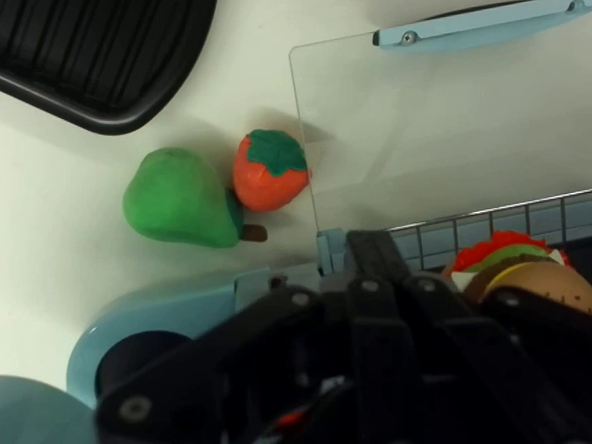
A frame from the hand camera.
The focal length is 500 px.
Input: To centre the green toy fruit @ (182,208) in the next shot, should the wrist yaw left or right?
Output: left
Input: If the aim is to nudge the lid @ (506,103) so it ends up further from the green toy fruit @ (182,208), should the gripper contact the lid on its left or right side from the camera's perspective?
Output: left
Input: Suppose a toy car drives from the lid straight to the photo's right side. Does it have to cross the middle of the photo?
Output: no
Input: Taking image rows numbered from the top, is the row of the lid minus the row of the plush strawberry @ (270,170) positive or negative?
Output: negative
